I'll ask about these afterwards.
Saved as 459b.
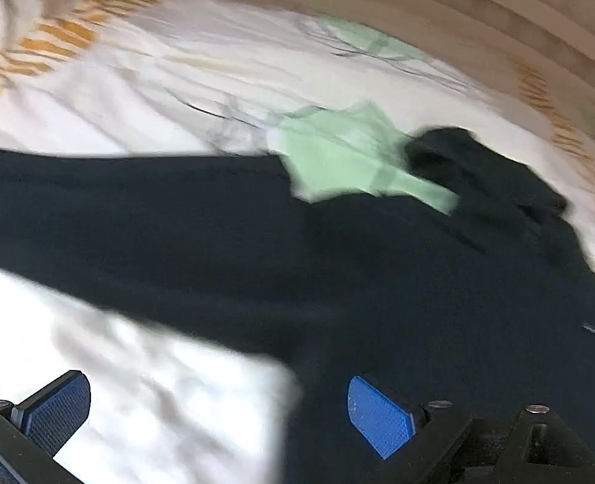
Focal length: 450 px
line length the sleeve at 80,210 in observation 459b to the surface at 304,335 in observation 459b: 6.4 in
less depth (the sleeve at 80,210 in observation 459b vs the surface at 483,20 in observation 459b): the sleeve at 80,210 in observation 459b
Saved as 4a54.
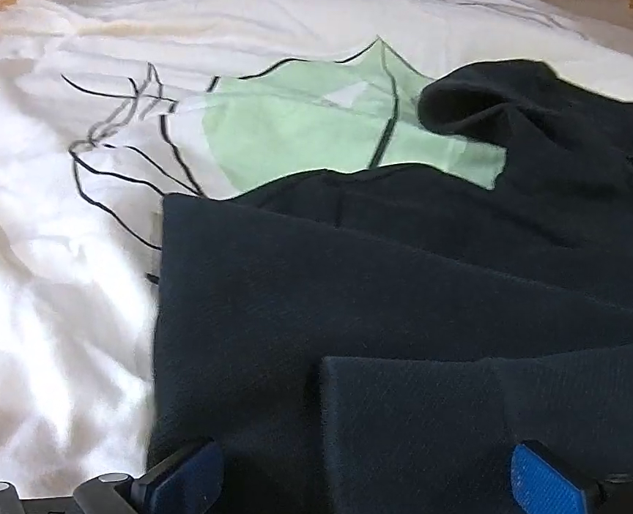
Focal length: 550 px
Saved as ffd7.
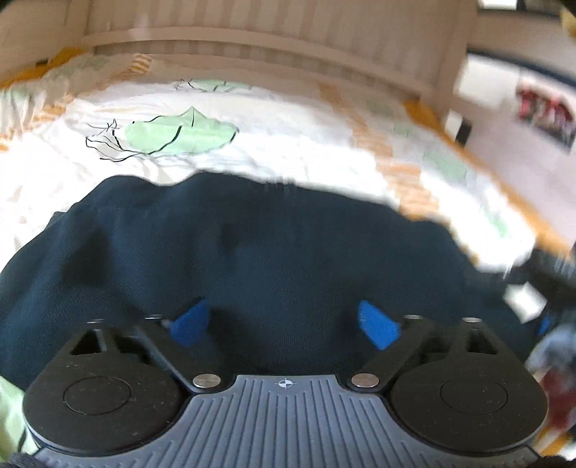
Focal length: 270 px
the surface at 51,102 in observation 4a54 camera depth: 12.4 in
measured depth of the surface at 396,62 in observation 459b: 27.7 in
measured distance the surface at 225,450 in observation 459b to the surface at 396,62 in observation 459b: 26.6 in
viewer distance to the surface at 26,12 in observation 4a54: 17.4 in
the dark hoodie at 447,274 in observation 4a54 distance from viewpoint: 7.5 in
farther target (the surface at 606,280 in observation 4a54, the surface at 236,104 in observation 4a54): the surface at 236,104 in observation 4a54
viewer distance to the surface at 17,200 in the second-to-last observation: 9.0 in
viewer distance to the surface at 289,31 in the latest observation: 36.1 in
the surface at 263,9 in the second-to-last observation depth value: 17.0 in
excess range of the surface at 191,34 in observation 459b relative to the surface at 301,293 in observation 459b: 12.7 in
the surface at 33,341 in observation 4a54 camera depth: 6.7 in
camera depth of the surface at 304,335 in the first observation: 10.4 in
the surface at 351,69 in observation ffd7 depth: 40.4 in
